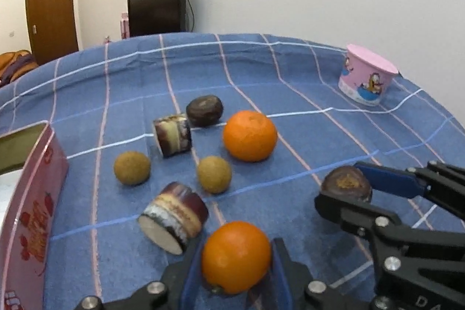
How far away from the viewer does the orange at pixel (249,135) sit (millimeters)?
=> Roughly 172 mm
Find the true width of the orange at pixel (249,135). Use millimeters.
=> Roughly 45 mm
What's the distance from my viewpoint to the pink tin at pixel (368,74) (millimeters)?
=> Roughly 283 mm
